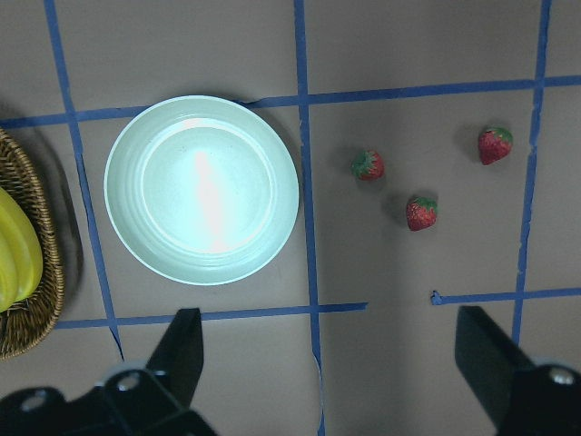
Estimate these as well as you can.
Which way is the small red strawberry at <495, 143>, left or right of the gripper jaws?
right

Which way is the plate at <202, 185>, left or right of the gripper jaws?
left

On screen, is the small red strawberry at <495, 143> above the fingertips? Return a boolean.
True

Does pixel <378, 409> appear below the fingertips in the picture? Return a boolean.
True

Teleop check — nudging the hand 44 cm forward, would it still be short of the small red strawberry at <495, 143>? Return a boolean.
False

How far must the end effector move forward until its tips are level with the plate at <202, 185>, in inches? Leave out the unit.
11.6

